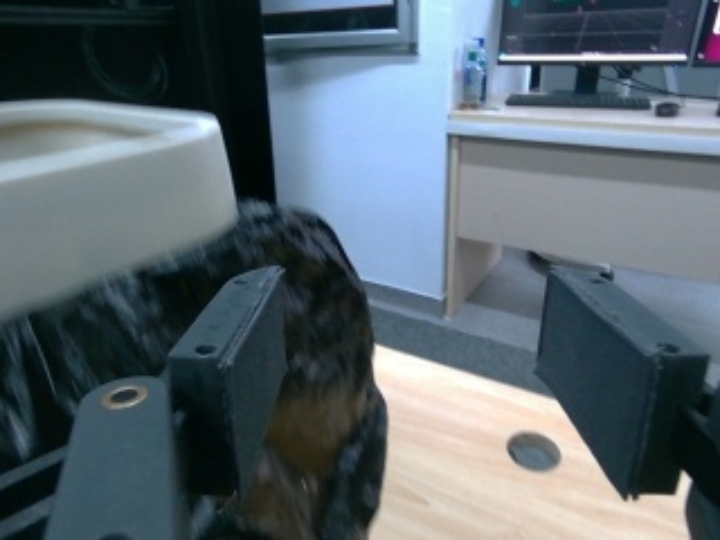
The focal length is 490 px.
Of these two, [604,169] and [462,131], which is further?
[462,131]

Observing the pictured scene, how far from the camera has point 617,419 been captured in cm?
7.7

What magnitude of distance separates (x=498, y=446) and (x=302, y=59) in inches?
61.18

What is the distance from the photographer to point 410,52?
147.1 centimetres

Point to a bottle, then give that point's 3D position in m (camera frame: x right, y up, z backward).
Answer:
(473, 73), at (0.344, 0.595, -1.462)

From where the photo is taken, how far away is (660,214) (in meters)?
1.281

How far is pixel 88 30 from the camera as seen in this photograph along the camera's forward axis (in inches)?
53.73

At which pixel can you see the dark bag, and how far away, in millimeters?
(318, 338), 209 millimeters

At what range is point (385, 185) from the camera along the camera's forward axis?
1709mm

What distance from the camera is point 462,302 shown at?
185.6cm

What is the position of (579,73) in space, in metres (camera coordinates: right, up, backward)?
(0.761, 0.683, -1.664)

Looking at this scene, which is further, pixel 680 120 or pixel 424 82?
pixel 424 82

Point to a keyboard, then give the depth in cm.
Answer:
(577, 100), 154.3 cm

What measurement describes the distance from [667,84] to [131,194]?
2.192 m

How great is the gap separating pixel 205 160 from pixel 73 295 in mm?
56

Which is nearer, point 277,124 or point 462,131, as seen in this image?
point 462,131

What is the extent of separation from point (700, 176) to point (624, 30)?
0.586 metres

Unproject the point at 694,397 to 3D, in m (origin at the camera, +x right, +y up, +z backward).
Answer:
(0.048, -0.018, -0.069)

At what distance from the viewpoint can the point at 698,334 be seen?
62.99 inches

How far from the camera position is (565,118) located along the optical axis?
1365mm
